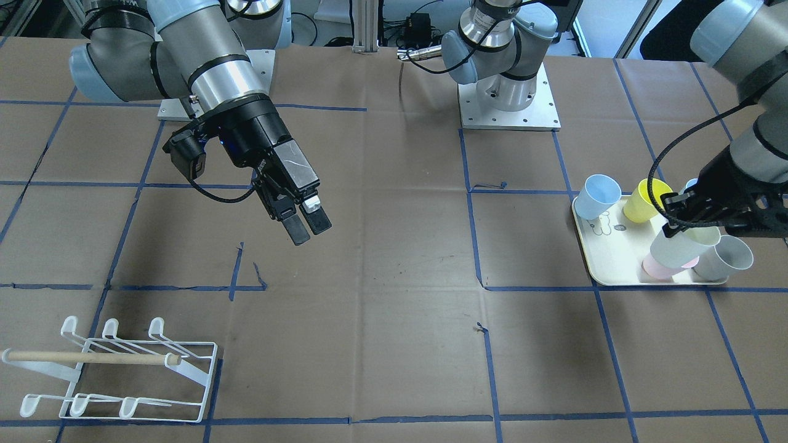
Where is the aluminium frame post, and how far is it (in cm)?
(365, 11), 108.8 cm
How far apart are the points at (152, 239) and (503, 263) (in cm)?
73.1
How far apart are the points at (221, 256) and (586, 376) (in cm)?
74.3
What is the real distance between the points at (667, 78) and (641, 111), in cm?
16.7
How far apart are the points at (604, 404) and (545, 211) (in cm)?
40.6
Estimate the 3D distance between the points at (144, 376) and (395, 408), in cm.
44.4
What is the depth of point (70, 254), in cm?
86.2
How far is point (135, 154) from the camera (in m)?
0.992
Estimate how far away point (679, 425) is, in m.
0.756
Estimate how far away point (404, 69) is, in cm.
114.2
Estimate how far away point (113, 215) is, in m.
0.906
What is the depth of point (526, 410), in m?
0.757
